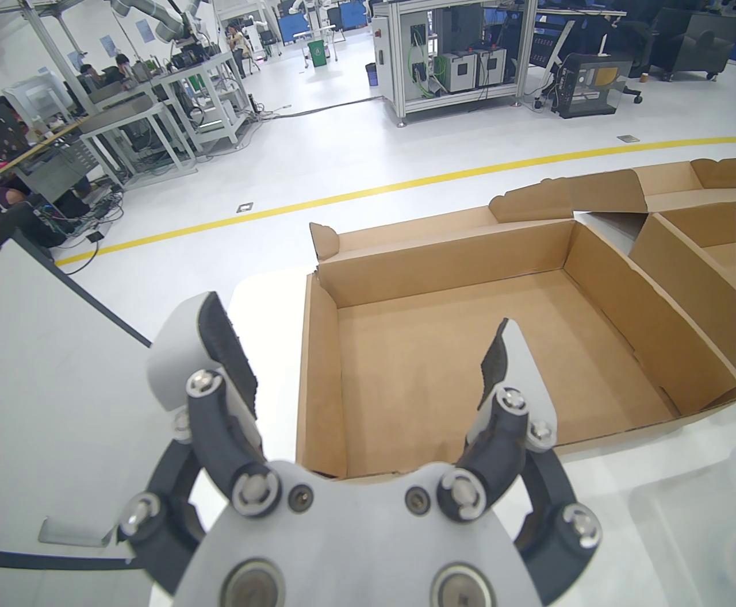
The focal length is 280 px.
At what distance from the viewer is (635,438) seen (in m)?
0.175

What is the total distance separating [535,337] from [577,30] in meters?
3.397

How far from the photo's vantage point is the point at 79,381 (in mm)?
404

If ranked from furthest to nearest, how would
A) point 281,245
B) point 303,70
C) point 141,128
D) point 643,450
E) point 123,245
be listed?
point 303,70, point 141,128, point 123,245, point 281,245, point 643,450

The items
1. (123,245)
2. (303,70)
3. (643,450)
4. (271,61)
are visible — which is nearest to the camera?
(643,450)

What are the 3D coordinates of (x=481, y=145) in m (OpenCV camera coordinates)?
(0.989, -1.304, 2.162)

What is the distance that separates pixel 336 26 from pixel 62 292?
23.680 ft

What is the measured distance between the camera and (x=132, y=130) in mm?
3229

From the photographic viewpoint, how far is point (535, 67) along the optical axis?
2.939 meters

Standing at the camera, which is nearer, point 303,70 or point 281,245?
point 281,245

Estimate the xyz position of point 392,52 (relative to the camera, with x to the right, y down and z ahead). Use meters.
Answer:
(0.290, -2.220, 2.274)

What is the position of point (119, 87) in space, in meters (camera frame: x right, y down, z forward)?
(-2.823, -2.588, 2.931)

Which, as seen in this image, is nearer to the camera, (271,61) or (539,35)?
(539,35)

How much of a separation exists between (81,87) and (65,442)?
4.577 meters

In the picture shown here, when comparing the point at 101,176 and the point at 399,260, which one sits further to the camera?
the point at 101,176

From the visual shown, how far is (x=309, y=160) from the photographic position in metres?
2.566

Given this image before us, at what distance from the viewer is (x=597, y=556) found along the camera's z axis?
0.172 meters

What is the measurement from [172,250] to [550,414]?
2.431 m

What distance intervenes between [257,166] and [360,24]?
4.860 meters

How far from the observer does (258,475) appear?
0.199 ft

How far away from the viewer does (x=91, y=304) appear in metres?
0.441

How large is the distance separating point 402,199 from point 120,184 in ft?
11.207

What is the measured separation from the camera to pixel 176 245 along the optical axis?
6.619ft
